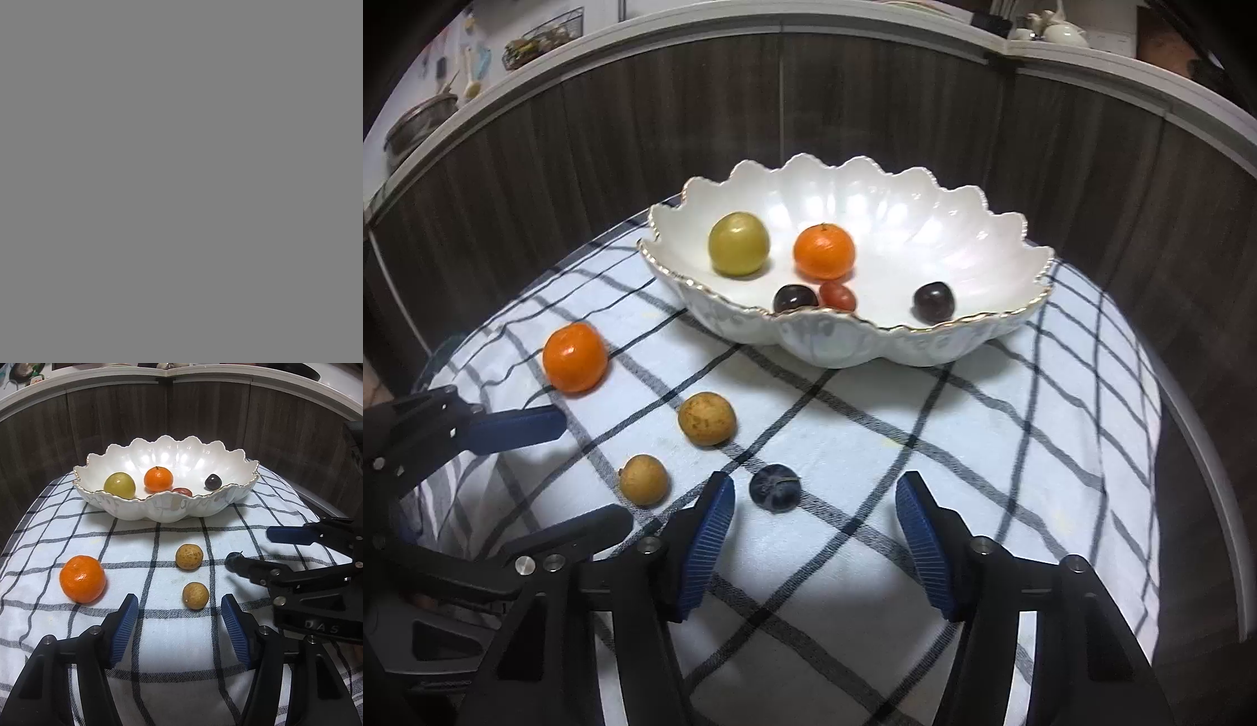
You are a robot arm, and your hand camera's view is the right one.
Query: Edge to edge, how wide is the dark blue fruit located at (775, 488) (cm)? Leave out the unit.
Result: 2.2
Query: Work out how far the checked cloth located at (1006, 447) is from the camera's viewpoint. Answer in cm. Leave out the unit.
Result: 16.0
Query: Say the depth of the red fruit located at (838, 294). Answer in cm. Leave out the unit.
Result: 20.8
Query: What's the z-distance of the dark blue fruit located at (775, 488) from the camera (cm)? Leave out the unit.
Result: 13.5
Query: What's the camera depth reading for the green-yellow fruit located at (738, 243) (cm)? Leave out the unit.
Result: 22.3
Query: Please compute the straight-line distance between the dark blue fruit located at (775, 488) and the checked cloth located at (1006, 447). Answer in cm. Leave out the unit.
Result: 11.9
